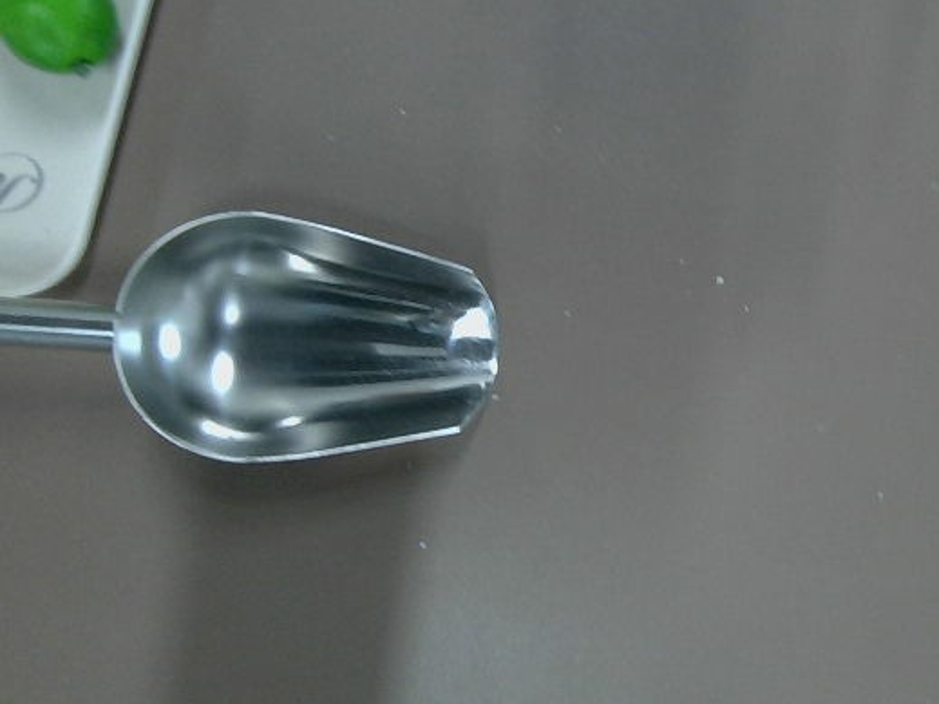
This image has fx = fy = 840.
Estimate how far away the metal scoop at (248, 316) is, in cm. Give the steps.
True span ~ 10.1 cm
Endpoints: (248, 212), (248, 460)
Apparent span = 460 - 212 = 248 px
Distance from the camera = focal length * true span / apparent span = 840 * 10.1 / 248 = 34.2 cm
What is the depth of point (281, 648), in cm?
36.6
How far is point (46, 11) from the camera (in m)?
0.33
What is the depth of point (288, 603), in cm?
36.7
